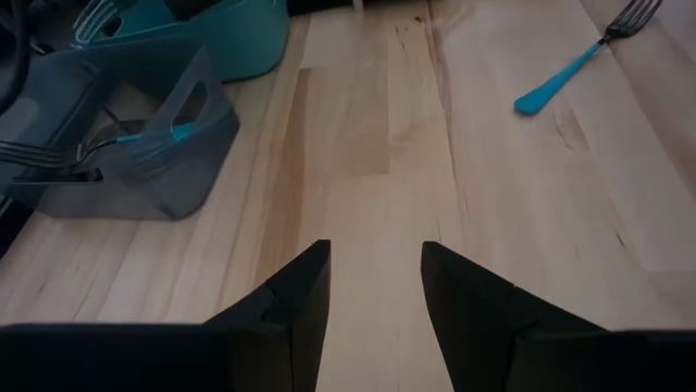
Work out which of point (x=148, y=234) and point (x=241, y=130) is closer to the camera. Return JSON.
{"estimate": "point (x=148, y=234)"}
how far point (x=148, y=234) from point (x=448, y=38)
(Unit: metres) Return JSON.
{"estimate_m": 0.325}
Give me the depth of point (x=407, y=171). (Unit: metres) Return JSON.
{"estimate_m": 0.263}
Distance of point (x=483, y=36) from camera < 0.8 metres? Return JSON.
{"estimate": true}
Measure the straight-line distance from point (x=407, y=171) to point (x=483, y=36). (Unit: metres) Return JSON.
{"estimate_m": 0.175}
